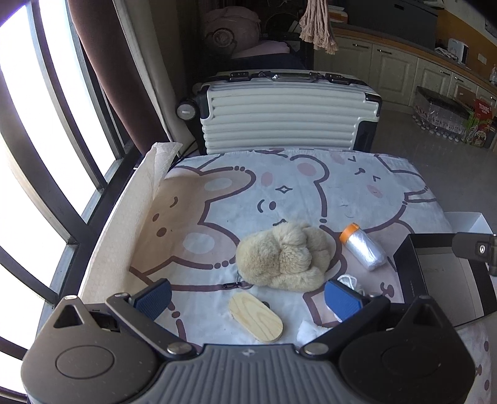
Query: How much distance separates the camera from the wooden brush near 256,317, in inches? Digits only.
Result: 12
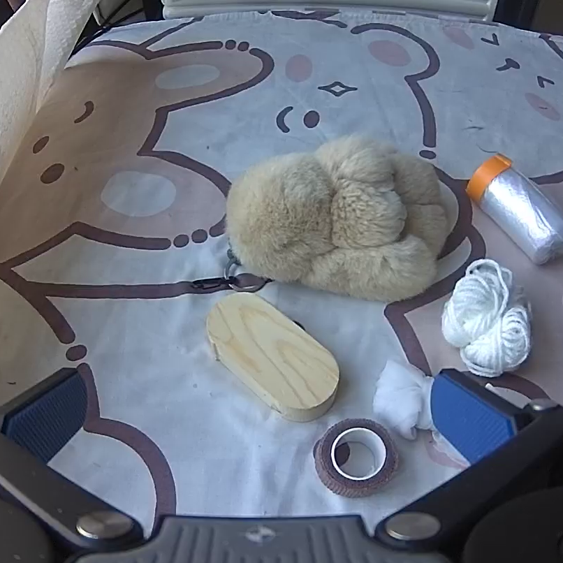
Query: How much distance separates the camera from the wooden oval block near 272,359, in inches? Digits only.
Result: 12
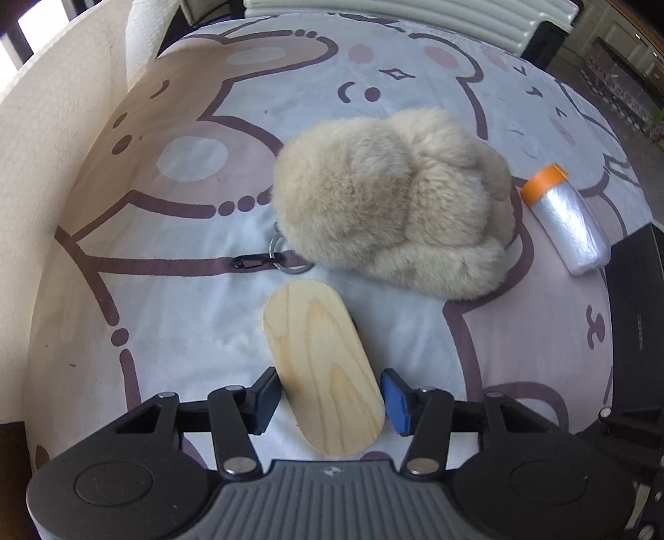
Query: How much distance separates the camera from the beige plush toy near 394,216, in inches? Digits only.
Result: 5
